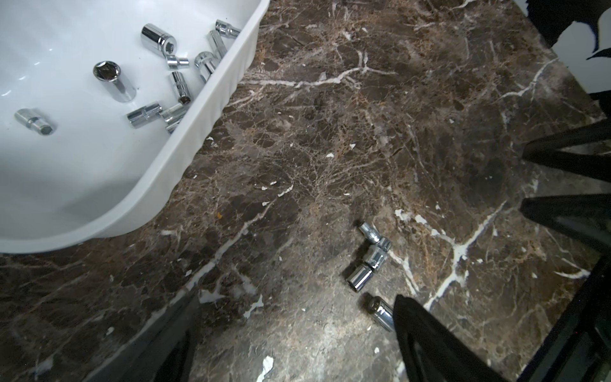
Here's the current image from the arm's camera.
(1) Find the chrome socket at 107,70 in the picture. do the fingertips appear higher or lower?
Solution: lower
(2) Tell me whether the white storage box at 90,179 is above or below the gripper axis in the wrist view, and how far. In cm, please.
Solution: up: 1.9 cm
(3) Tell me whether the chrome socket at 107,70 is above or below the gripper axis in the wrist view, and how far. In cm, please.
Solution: up: 8.7 cm
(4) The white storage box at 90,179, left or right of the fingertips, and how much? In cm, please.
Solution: left: 15.7 cm
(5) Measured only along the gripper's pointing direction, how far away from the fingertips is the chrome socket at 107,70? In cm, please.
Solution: 12.0 cm
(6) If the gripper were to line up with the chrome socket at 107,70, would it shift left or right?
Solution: left
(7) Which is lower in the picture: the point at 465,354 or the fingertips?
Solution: the point at 465,354
